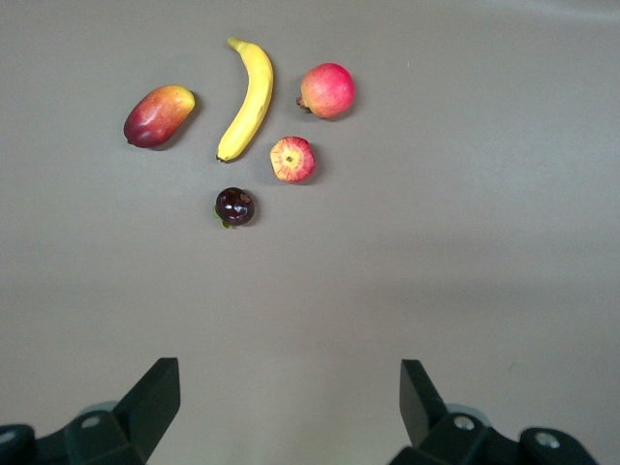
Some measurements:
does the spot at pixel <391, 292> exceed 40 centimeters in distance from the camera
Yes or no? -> Yes
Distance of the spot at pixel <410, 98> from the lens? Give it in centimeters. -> 59.0 centimeters
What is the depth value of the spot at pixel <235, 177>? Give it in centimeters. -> 61.7 centimeters
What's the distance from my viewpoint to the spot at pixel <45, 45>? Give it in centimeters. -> 60.3 centimeters
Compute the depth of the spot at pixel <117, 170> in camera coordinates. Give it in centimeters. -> 62.2 centimeters
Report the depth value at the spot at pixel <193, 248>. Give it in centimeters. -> 63.2 centimeters
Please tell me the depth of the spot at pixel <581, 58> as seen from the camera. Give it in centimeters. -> 57.4 centimeters
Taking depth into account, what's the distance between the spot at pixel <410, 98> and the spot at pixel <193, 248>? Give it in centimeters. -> 43.0 centimeters
